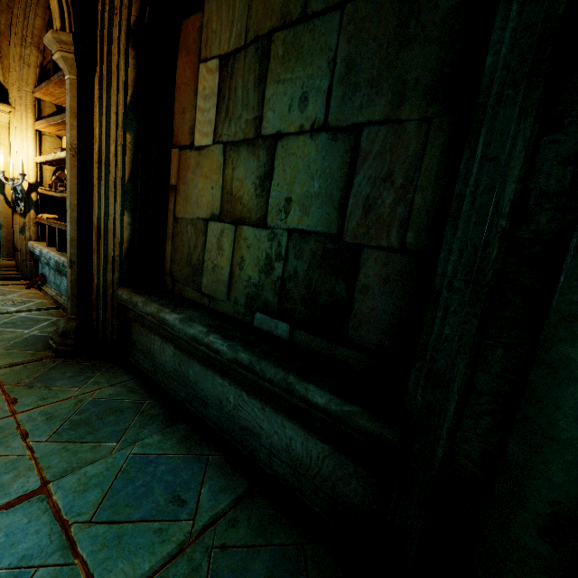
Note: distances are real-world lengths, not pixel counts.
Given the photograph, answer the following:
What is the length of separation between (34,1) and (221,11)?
4.35 meters

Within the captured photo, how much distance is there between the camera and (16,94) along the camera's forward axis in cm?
521

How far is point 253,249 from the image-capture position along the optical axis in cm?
259

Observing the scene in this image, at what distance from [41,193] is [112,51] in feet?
13.8

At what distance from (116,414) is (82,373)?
883mm

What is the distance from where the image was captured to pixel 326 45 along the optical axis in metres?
2.03

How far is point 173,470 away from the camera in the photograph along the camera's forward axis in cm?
199

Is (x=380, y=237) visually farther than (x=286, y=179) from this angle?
No

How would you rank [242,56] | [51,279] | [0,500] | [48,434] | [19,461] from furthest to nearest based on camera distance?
[51,279] > [242,56] > [48,434] > [19,461] > [0,500]

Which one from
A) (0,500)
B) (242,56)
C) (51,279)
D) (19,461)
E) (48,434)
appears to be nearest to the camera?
(0,500)

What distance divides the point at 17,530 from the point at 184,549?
902 mm

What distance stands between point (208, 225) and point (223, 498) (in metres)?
2.32

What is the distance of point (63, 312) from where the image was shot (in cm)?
459

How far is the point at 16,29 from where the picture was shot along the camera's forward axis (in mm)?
4781

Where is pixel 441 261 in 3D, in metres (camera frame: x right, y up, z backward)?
(0.69, 0.12, -1.30)

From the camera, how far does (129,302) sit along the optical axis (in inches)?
122

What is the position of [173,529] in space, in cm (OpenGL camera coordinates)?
(-64, -134, -161)

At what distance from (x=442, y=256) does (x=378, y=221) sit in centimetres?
65

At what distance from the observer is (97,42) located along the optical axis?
288 centimetres

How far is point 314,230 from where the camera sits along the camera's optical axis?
218 cm

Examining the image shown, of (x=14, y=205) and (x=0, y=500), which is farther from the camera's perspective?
(x=14, y=205)

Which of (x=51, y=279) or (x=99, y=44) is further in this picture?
(x=51, y=279)

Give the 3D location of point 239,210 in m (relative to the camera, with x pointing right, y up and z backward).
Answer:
(-0.45, 0.72, -2.67)
